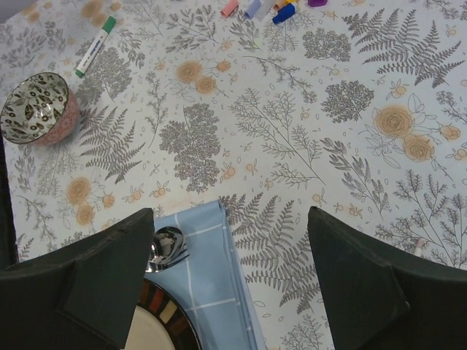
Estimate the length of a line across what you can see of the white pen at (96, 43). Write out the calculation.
Physical size ≈ 12.3 cm
Endpoints: (77, 75), (113, 17)
Apparent size = √((113 − 77)² + (75 − 17)²) = 68 px
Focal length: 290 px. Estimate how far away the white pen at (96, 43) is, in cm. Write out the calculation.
Distance = focal length × physical size / apparent size = 290 × 12.3 / 68 = 52.5 cm
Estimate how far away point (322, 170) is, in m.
0.333
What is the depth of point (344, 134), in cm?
34.0
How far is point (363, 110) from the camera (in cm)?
34.3
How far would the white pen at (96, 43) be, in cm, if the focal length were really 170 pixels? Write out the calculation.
Distance = focal length × physical size / apparent size = 170 × 12.3 / 68 = 30.8 cm
